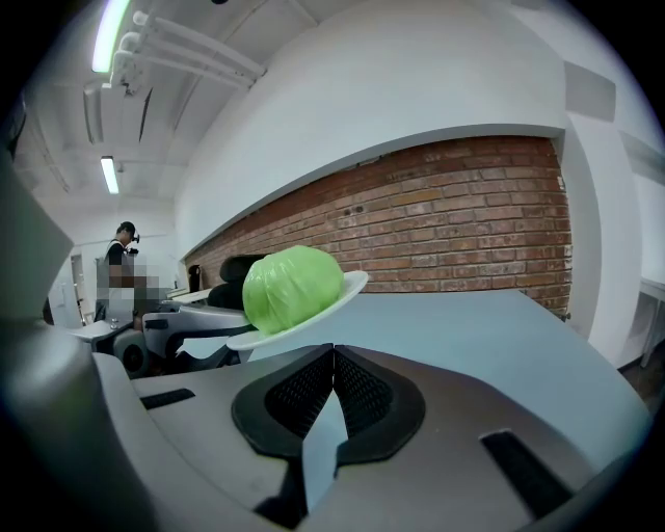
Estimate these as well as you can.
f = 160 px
From where the camera stands, is the cabbage @ (291, 287) or the point at (451, 292) closer? Answer: The cabbage @ (291, 287)
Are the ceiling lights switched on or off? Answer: Switched on
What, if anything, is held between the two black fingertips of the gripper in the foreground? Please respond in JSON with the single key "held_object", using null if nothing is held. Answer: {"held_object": null}
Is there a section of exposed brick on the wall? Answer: Yes, a section of the wall is exposed brick.
What's the range from the camera to the point at (337, 336)? Answer: Approx. 43.6 cm
